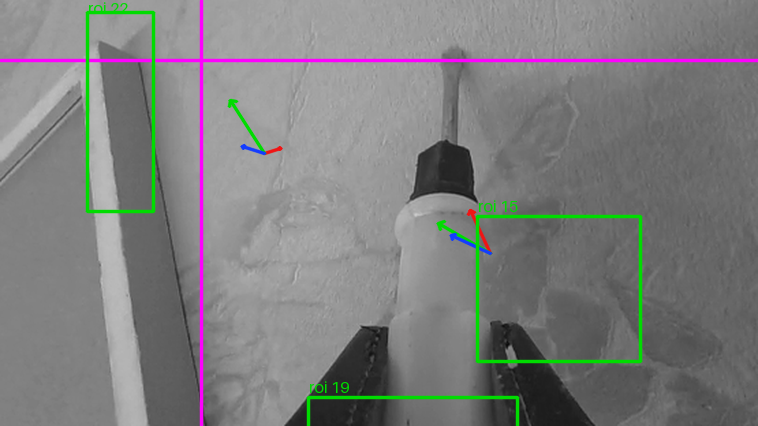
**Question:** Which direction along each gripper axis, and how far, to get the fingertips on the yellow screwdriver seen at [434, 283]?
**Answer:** left: 0.1 cm, up: 1.5 cm and forward: 0.2 cm

